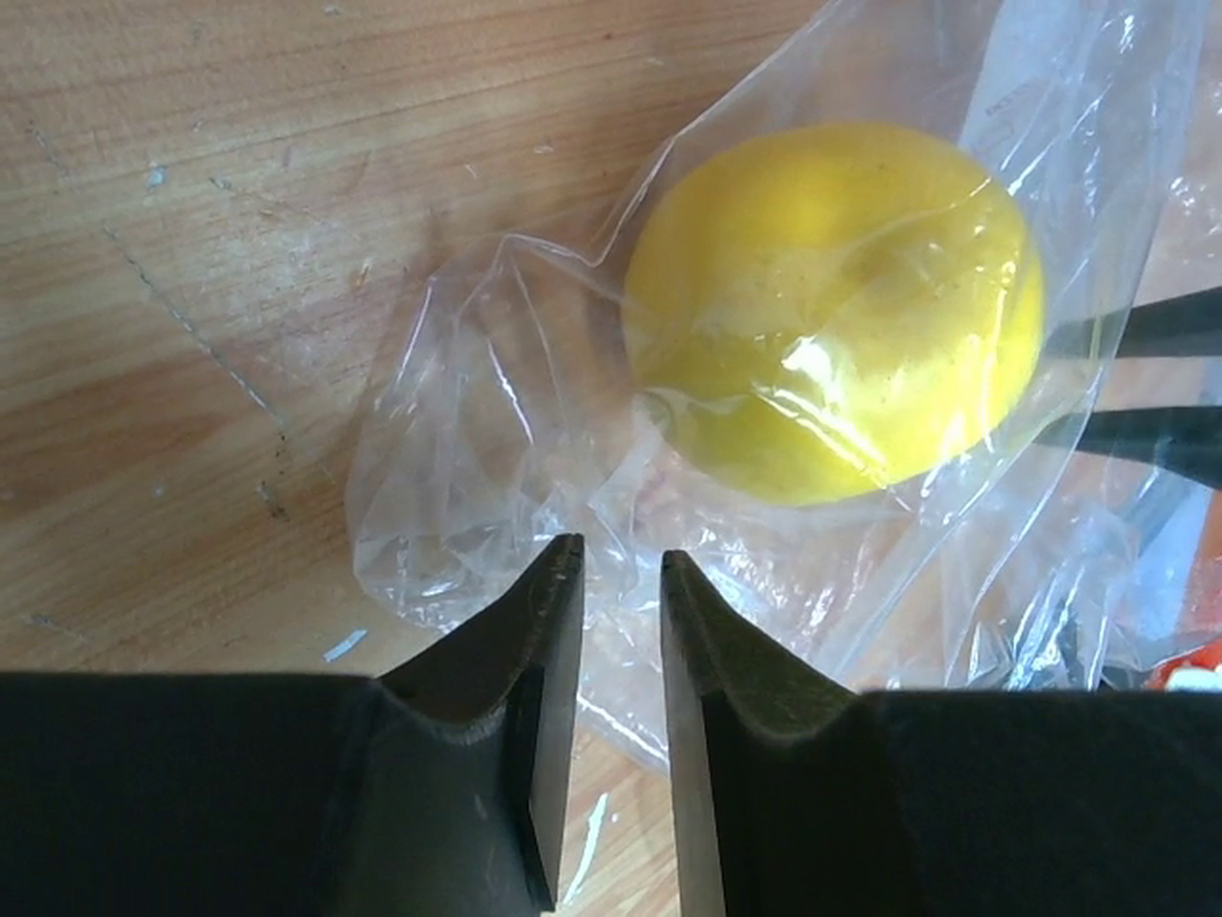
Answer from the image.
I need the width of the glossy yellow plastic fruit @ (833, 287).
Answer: Around 2.8 inches
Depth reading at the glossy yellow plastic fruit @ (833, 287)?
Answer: Around 4.7 inches
